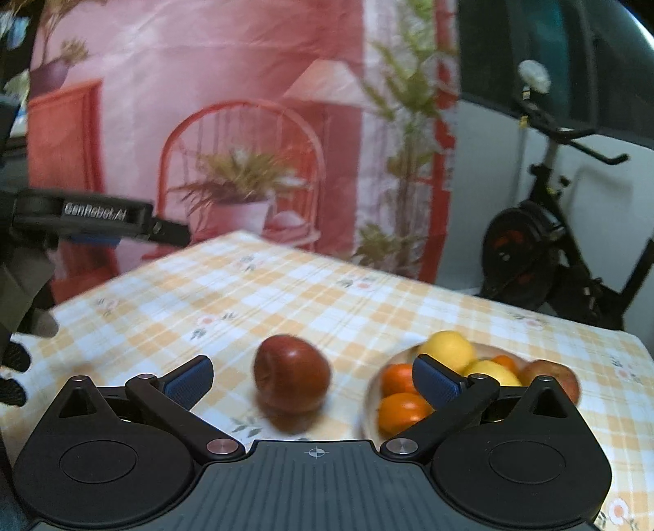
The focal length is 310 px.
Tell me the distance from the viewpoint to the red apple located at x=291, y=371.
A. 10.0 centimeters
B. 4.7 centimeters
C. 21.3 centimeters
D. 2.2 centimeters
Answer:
C
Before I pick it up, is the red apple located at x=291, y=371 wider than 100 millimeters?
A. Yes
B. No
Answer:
B
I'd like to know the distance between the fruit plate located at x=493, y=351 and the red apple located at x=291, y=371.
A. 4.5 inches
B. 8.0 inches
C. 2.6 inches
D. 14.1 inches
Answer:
B
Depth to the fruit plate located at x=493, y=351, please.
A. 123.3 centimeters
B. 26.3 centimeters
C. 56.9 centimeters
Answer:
B
